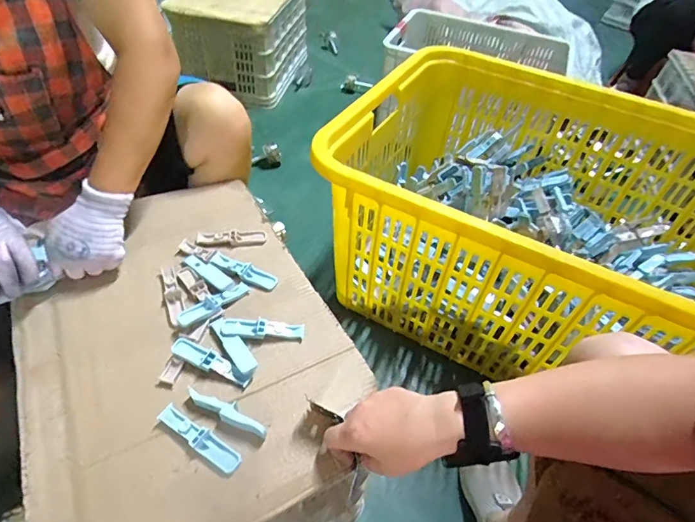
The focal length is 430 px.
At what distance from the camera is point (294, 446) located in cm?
44.6

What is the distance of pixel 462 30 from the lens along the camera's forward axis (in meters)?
1.608

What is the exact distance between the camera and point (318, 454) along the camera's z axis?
1.441ft

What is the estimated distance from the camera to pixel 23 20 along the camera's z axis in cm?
54.9

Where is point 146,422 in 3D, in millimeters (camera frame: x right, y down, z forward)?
(-212, 170, 450)

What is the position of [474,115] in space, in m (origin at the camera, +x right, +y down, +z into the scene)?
(0.340, -0.389, 1.153)

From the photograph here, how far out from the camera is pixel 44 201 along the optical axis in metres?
0.731

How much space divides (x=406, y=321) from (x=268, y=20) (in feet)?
3.759

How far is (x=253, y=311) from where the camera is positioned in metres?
0.561

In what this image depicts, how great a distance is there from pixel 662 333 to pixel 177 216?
2.419 feet

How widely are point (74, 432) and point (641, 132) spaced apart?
1.129 metres

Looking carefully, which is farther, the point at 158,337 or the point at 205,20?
the point at 205,20

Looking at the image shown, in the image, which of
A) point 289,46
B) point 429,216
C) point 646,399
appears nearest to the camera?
point 646,399

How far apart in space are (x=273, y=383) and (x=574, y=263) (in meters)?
0.401

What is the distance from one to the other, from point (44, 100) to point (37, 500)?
0.531 metres

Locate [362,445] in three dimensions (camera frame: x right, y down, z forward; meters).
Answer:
(0.014, 0.167, 0.387)

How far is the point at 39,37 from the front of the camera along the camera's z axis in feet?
1.851

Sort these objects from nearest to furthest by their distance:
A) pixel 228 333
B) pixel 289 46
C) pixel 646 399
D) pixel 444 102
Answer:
pixel 646 399 → pixel 228 333 → pixel 444 102 → pixel 289 46

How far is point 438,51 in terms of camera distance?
1.029 metres

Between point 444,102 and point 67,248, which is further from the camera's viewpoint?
point 444,102

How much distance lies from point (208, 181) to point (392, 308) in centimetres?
42.5

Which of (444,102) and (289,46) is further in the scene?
(289,46)

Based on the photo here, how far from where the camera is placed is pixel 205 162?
73.4cm
